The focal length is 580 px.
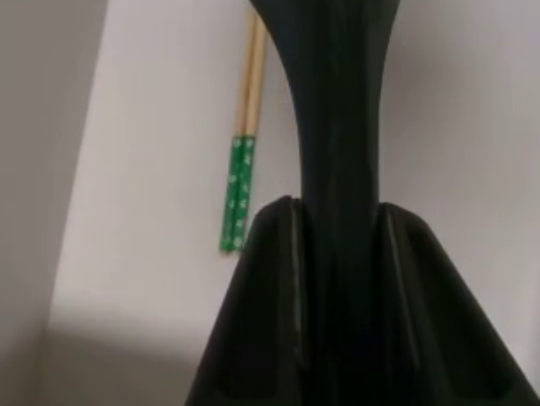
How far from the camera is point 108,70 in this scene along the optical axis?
1.267 ft

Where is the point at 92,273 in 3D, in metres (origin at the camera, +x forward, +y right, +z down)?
(0.382, -0.115, 0.047)

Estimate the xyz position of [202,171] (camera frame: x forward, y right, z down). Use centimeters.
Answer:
(37.7, -4.3, -2.0)

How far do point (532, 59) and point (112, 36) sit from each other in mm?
266

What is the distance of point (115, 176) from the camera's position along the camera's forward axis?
15.10 inches

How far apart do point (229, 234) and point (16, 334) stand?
0.140 meters

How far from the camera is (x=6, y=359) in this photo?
34.4 cm

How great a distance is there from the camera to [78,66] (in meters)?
0.368

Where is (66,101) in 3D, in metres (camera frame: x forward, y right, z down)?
(0.361, -0.123, -0.061)

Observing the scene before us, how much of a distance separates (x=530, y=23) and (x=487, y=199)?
110 mm

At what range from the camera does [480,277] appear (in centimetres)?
34.8

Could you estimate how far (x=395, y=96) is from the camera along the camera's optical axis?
0.363 meters

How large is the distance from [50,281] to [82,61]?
0.462 feet

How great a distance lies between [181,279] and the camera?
0.377m

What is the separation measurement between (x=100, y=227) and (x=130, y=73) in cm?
10.2

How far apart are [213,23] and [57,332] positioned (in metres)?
0.224

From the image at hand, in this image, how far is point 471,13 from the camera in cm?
35.7

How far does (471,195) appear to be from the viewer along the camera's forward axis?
13.92 inches
